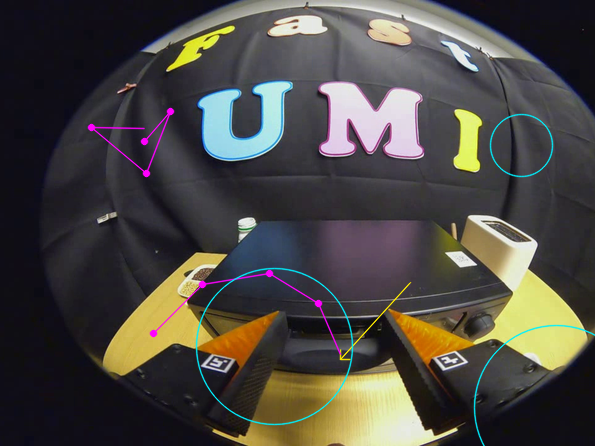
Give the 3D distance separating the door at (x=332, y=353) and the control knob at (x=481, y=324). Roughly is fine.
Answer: 6 in
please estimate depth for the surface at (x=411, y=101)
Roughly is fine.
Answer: 20 in
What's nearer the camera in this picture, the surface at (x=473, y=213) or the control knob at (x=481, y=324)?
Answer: The control knob at (x=481, y=324)
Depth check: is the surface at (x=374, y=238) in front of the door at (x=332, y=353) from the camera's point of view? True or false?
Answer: False
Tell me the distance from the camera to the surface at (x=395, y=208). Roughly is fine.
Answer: 25 in
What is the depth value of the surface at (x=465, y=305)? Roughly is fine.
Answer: 5 in
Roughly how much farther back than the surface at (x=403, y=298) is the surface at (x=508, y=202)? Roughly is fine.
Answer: 17 in
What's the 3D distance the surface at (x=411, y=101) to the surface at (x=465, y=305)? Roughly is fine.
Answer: 29 in
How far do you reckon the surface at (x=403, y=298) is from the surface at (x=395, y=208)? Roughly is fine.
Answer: 22 in
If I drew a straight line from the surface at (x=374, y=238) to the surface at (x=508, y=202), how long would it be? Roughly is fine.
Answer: 38 in
